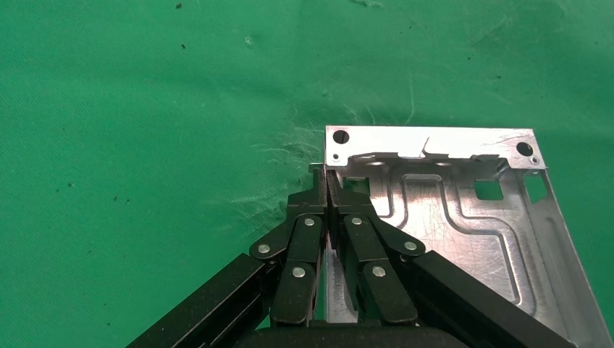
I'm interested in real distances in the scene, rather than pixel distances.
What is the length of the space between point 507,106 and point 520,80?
0.070 ft

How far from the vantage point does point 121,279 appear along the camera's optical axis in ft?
0.58

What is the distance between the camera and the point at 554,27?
226 millimetres

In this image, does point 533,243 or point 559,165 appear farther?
point 559,165

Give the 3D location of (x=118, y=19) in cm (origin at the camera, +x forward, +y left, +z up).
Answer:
(19.6, 12.0, 9.9)

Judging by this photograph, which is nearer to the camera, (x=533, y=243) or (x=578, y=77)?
(x=533, y=243)

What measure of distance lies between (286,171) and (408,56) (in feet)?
0.37

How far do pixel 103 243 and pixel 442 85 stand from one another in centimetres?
23.2

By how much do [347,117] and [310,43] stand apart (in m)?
0.05

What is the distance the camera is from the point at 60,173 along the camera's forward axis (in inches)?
7.12

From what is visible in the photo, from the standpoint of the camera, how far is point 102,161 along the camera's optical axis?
18.4cm

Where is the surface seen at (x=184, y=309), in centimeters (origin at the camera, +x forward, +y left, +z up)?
(7.8, 3.1, -3.3)

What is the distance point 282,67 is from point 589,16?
0.750 ft

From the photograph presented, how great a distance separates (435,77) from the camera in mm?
212

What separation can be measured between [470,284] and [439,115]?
0.15 meters

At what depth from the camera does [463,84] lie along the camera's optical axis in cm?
21.3

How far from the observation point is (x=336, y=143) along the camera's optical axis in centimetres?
16.0

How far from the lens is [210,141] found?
19.3cm

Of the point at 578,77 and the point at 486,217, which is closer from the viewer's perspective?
the point at 486,217

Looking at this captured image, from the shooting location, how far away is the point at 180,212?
186 mm

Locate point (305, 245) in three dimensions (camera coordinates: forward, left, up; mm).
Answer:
(101, 1, -22)
